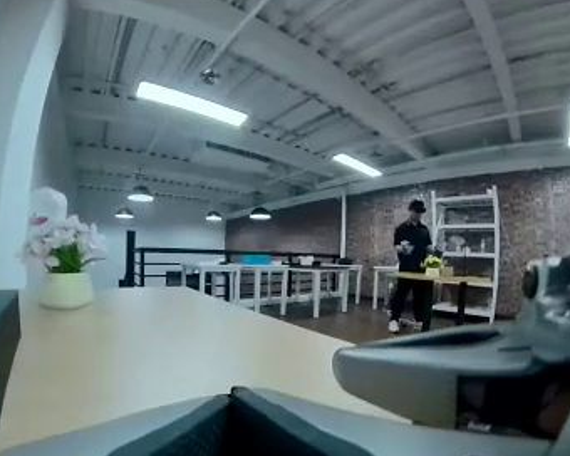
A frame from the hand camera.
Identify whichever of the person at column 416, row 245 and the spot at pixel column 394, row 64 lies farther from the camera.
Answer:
the person at column 416, row 245
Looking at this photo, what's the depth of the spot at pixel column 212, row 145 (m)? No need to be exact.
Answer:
approximately 3.49 m
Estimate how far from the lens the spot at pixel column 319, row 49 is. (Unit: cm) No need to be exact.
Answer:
approximately 214 cm
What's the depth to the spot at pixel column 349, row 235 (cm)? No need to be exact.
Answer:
approximately 458 cm
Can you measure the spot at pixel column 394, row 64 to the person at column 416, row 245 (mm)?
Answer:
approximately 1851 mm
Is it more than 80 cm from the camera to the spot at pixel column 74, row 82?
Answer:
yes
